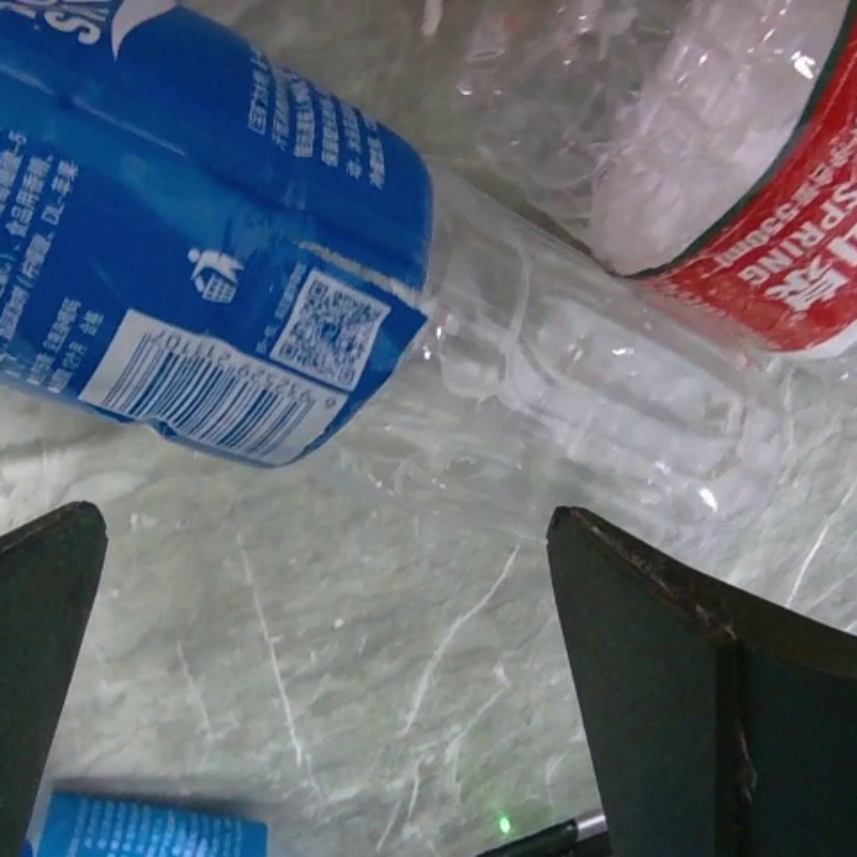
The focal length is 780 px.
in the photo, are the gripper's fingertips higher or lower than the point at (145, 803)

higher

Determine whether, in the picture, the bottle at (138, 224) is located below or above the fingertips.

above

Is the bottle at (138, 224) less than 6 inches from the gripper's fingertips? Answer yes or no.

yes

